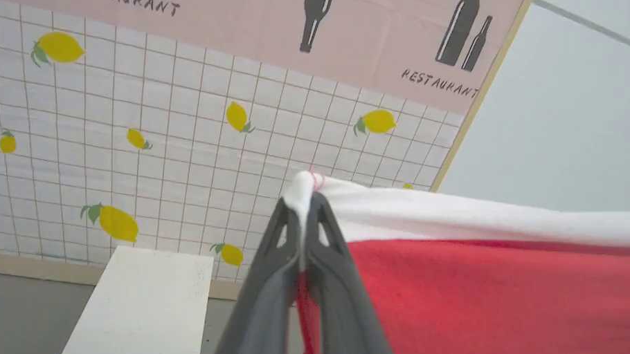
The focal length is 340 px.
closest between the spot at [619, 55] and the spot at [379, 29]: spot at [379, 29]
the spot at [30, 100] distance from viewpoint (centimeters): 55.5
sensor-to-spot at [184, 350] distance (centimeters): 57.3
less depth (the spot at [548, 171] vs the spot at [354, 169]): spot at [354, 169]
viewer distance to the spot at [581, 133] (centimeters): 104.2
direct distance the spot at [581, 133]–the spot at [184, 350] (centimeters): 119.7
